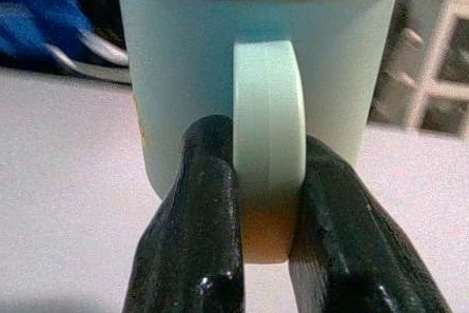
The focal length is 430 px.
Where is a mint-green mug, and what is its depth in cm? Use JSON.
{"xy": [257, 19], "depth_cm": 9.5}
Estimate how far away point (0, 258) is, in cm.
27.7
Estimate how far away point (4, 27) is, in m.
0.644
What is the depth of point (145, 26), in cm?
11.3
